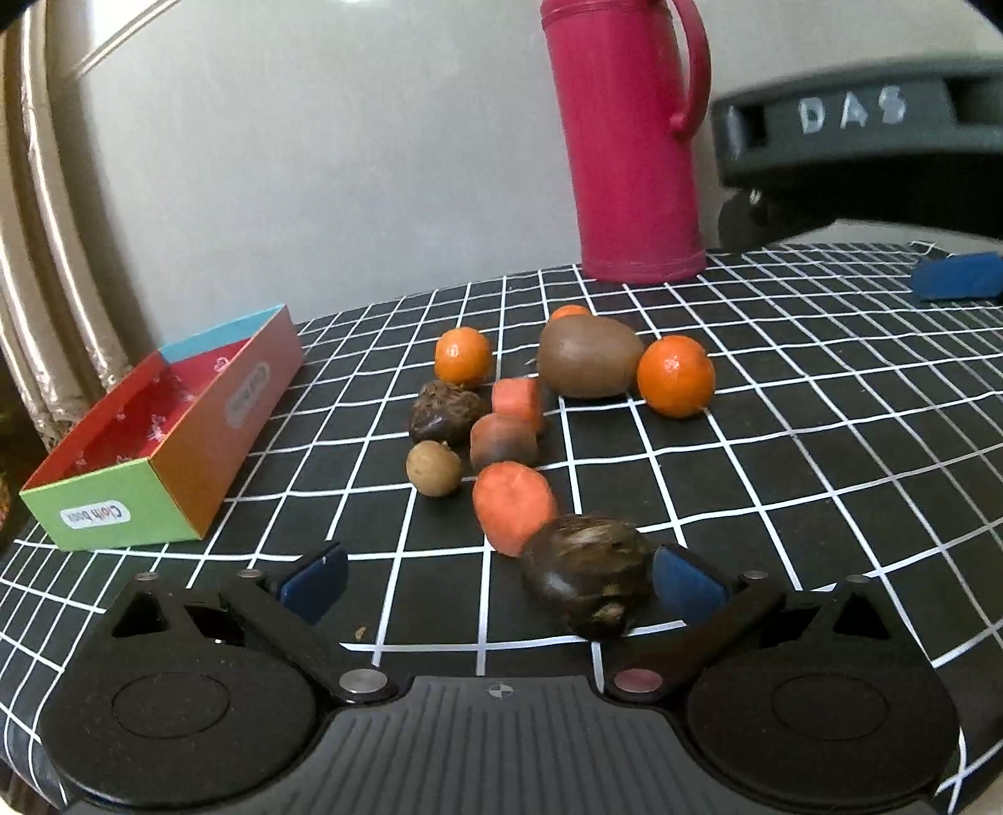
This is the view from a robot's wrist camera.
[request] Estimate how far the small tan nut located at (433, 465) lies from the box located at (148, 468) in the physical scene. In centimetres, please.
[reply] Roughly 14.9 cm.
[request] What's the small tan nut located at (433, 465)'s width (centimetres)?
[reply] 2.5 cm or so.
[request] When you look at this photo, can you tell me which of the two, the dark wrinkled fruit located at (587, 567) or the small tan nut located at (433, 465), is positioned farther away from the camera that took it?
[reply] It would be the small tan nut.
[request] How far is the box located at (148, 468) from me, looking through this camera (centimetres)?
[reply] Its depth is about 18.6 cm.
